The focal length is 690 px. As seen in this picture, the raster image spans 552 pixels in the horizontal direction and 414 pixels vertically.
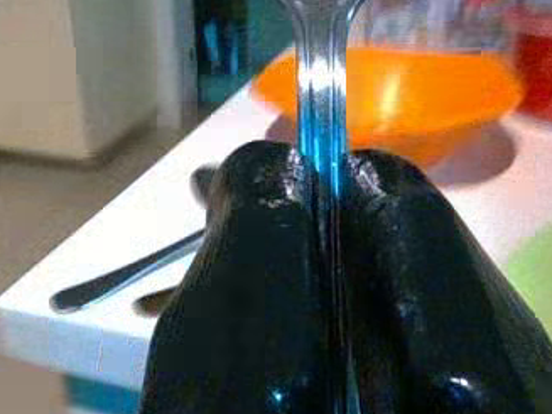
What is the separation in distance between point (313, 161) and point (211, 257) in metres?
0.033

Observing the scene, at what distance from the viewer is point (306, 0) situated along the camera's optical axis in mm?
111

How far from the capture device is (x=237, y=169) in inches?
3.58

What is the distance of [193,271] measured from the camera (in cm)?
7.1

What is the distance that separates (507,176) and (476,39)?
0.192 meters

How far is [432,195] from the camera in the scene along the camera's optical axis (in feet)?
0.265

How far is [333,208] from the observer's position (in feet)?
0.317

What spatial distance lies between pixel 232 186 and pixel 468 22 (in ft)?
1.835

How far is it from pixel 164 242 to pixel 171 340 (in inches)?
13.04

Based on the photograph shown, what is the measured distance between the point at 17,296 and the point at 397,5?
413 mm

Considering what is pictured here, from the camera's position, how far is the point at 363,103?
51.8 centimetres

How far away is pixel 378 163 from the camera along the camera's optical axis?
90 millimetres

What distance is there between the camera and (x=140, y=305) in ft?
1.124

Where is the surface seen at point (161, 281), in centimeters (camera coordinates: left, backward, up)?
(5.9, -35.9, -3.8)

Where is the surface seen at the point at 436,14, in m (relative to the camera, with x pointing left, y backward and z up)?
(-0.144, -0.596, 0.171)

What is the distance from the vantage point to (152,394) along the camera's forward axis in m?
0.063

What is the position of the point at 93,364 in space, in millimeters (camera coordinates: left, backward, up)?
(86, -331, -73)

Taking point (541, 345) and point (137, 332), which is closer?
point (541, 345)
